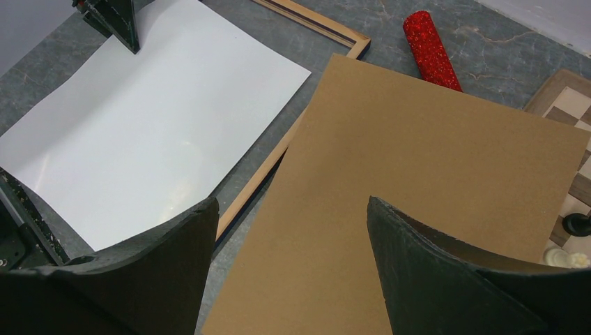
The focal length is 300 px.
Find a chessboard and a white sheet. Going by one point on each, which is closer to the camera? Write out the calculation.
Chessboard: pixel (561, 101), depth ≈ 37.0 cm
White sheet: pixel (124, 148), depth ≈ 48.0 cm
Depths: 37.0 < 48.0
Closer to the camera: chessboard
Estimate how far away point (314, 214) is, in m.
0.374
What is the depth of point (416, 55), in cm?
41.9
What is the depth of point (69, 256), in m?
0.442
